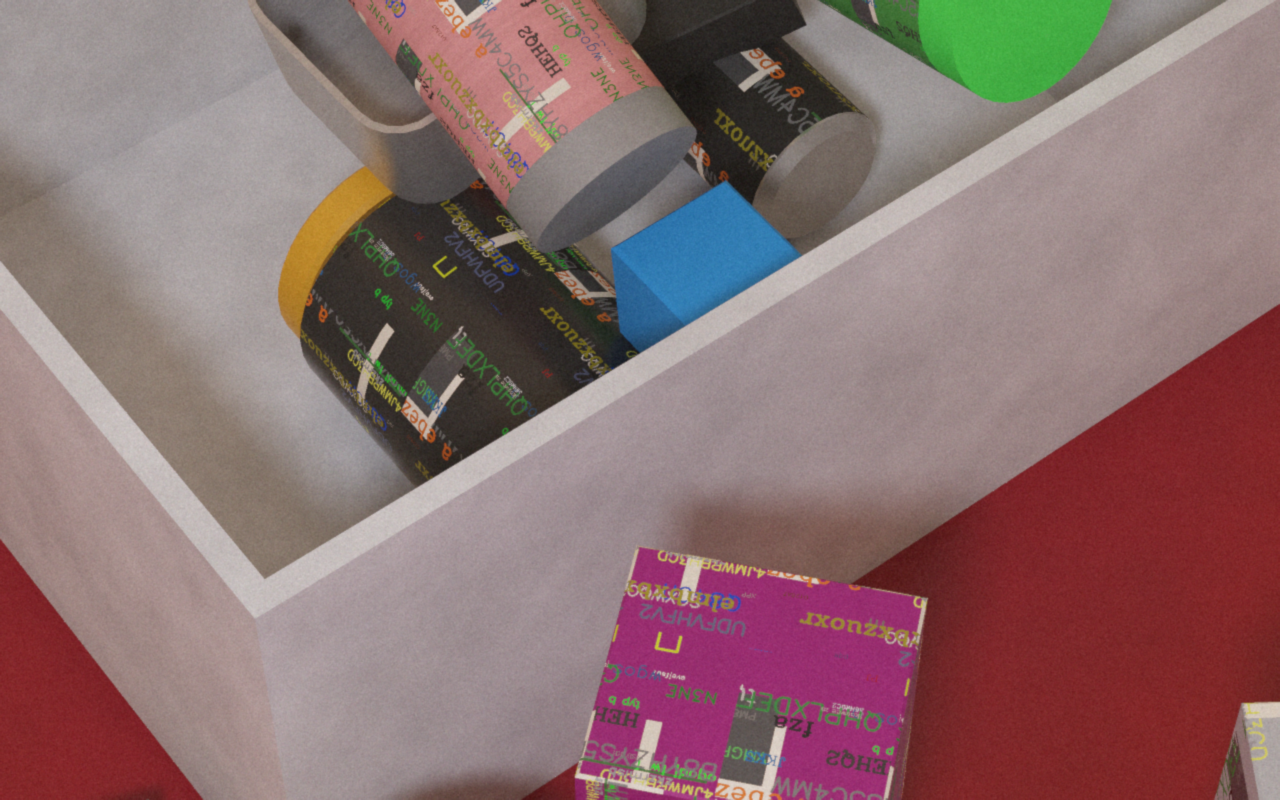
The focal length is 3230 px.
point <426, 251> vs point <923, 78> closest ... Point <426, 251>
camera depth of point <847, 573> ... 101.2cm
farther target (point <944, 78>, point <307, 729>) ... Point <944, 78>
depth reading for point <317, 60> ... 101.0cm
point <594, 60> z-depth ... 91.5cm
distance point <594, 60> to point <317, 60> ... 13.0cm
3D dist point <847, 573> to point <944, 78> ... 21.9cm
